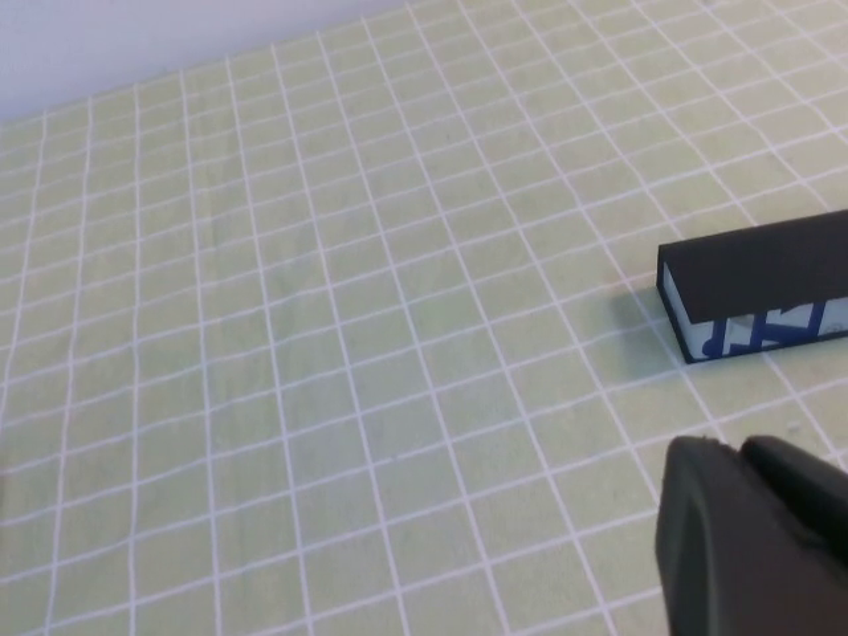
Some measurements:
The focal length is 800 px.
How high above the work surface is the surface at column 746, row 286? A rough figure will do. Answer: 36mm
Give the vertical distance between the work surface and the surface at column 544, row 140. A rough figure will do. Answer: 0mm
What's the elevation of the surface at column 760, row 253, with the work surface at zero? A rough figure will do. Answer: 37mm
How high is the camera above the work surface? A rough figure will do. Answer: 393mm
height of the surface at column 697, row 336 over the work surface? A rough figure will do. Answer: 24mm
